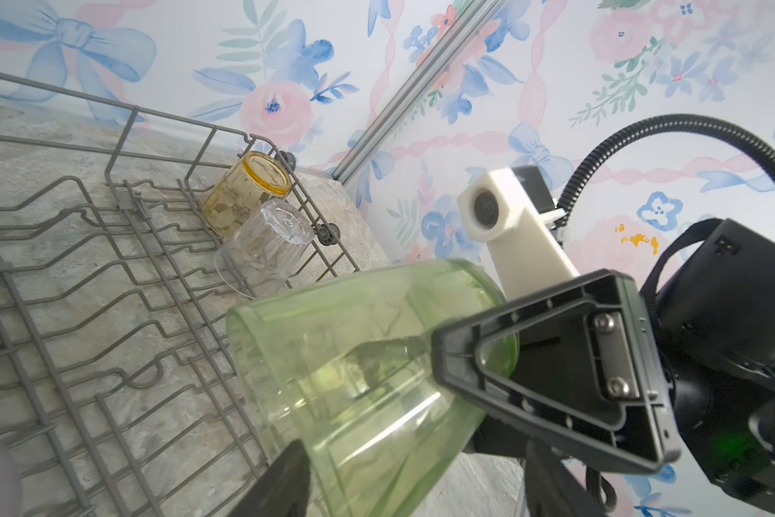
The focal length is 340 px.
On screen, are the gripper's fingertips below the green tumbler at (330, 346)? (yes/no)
yes

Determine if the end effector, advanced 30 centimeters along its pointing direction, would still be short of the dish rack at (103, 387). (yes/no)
no

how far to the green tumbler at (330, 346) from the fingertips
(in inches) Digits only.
1.5

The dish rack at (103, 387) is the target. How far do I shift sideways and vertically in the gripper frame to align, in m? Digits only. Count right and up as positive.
[-0.243, -0.111]

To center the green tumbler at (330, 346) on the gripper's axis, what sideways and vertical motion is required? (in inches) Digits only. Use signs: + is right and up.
[-1.0, 0.8]

